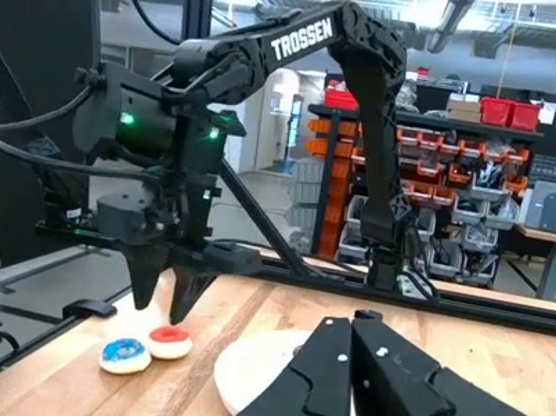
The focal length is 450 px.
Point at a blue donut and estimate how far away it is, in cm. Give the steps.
Location: (123, 350)
Edges: (103, 354), (143, 344)
Size in pixels = sqrt((143 - 103)^2 + (354 - 344)^2) = 41 px
Real size: about 4.0 cm
Depth = focal length * real size / size in pixels = 450 * 4.0 / 41 = 43.9 cm
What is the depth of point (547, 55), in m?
4.04
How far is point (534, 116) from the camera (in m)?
2.08
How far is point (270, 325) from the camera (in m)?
0.61
